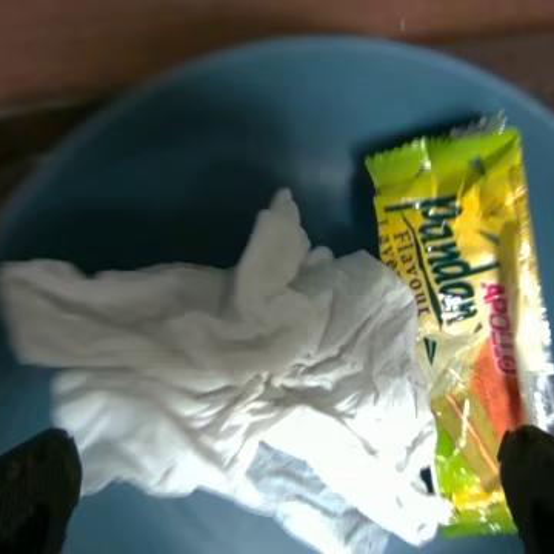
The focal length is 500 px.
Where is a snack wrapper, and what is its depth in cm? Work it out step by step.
Pixel: (453, 202)
Opposite edges: (420, 337), (545, 318)
Apparent size = √((545 − 420)² + (337 − 318)²) = 126 px
Real size ≈ 3.8 cm
Distance from the camera = focal length × real size ÷ apparent size = 500 × 3.8 ÷ 126 = 15.1 cm
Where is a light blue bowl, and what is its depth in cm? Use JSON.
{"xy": [260, 120], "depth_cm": 14.8}
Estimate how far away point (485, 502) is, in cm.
16.1
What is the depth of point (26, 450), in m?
0.080
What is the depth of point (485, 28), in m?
0.201
